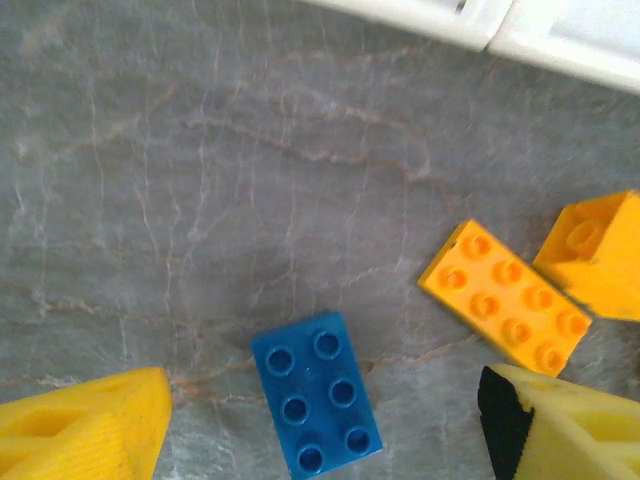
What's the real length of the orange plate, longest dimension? 2.6 in
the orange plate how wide 1.3 in
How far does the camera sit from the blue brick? 5.0 in
